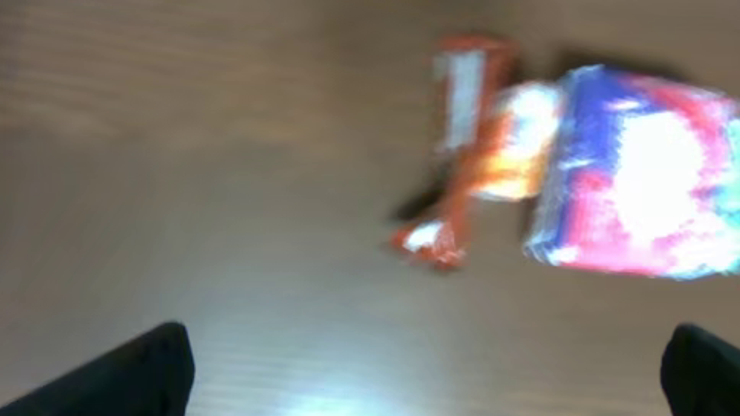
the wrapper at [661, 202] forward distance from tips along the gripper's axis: 22cm.
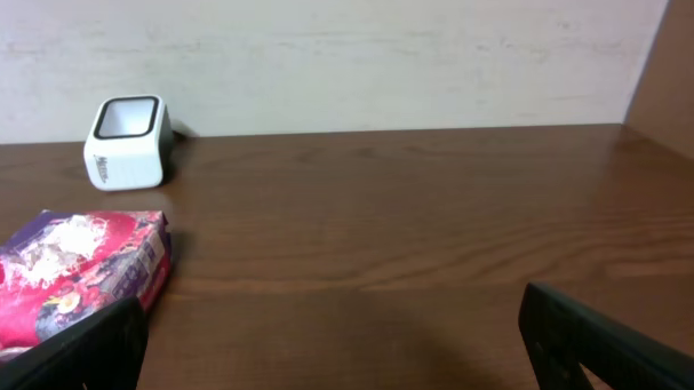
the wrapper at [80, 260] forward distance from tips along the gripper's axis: 15cm.
